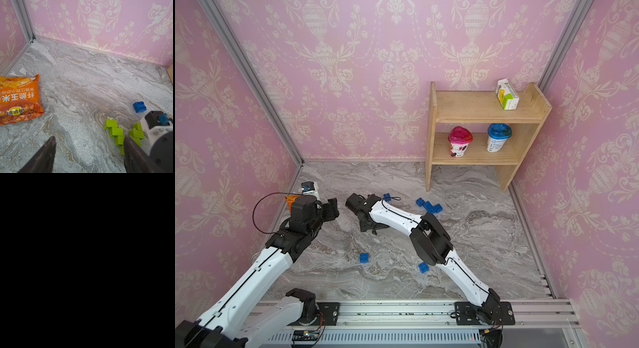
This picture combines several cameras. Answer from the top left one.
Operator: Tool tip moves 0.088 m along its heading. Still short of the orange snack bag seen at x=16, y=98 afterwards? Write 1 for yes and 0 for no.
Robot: 1
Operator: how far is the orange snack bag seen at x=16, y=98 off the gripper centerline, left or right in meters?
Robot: Left: 0.201 m.
